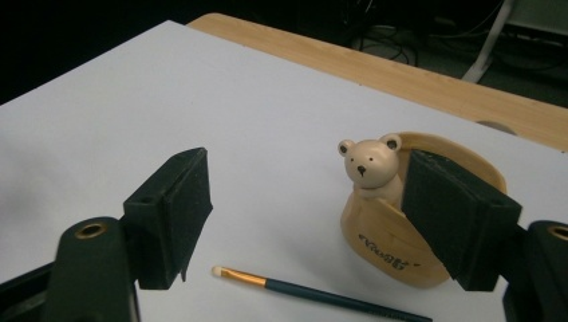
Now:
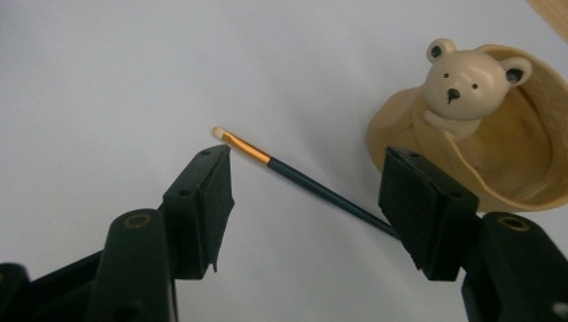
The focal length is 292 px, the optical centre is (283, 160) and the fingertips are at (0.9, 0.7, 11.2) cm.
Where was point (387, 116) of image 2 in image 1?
[347, 209]
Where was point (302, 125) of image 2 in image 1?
[285, 243]
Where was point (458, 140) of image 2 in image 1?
[391, 201]
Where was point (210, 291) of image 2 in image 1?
out of view
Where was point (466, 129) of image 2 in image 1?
[391, 191]
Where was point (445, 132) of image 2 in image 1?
[378, 199]
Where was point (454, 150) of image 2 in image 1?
[392, 210]
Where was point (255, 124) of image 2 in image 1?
[246, 254]
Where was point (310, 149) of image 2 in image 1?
[298, 261]
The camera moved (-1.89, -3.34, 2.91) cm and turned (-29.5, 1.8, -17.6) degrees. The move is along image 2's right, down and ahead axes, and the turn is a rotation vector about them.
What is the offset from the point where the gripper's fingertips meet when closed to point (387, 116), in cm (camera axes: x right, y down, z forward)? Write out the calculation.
Match in image 1: (347, 209)
Lens distortion: small
With the camera's turn undone = (347, 209) rotated by (29.5, -1.8, 17.6) degrees = (345, 73)
Disparity in y = 73 - 116 = -43 px
Pixels from centre = 73 - 160 = -87 px
Depth = (focal length * move down - pixels from centre * move ahead) / disparity = (292 * (-3.34) - (-87) * 2.91) / (-43) = (-975.28 - (-253.17)) / (-43) = -722.11 / (-43) = 16.8 cm
Right of the camera = (x - centre x) * depth / focal length = (387 - 283) * 16.8 / 292 = 6.0 cm
Down from the camera = (y - centre y) * depth / focal length = (116 - 160) * 16.8 / 292 = -2.5 cm
From the fingertips = (right, down, depth) - fingertips = (6.0, -2.5, 16.8) - (0.9, 0.7, 11.2) = (5.1, -3.2, 5.6) cm
Would the fingertips close on that exact spot? no
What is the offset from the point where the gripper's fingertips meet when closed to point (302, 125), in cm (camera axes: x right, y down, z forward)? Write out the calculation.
Match in image 1: (285, 243)
Lens distortion: small
With the camera's turn undone = (285, 243) rotated by (29.5, -1.8, 17.6) degrees = (274, 87)
Disparity in y = 87 - 125 = -38 px
Pixels from centre = 87 - 160 = -73 px
Depth = (focal length * move down - pixels from centre * move ahead) / disparity = (292 * (-3.34) - (-73) * 2.91) / (-38) = (-975.28 - (-212.43)) / (-38) = -762.85 / (-38) = 20.1 cm
Right of the camera = (x - centre x) * depth / focal length = (302 - 283) * 20.1 / 292 = 1.3 cm
Down from the camera = (y - centre y) * depth / focal length = (125 - 160) * 20.1 / 292 = -2.4 cm
From the fingertips = (right, down, depth) - fingertips = (1.3, -2.4, 20.1) - (0.9, 0.7, 11.2) = (0.4, -3.1, 8.9) cm
Would the fingertips close on that exact spot? no
